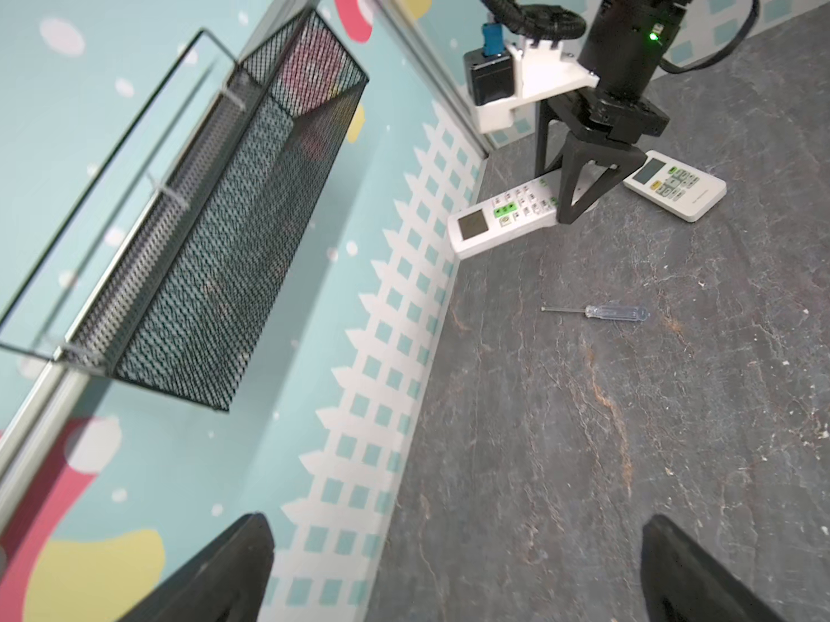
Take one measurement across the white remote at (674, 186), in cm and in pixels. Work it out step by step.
Real size ~ 6.2 cm
Endpoints: (663, 207), (686, 165)
Size in the image = sqrt((686 - 663)**2 + (207 - 165)**2) = 48 px
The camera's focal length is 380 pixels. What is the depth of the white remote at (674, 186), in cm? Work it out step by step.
Depth = focal length * real size / size in the image = 380 * 6.2 / 48 = 49.1 cm
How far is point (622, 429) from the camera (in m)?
0.421
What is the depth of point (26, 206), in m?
0.345
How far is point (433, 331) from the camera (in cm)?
72.8
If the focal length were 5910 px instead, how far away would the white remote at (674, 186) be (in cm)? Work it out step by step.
Depth = focal length * real size / size in the image = 5910 * 6.2 / 48 = 763.4 cm
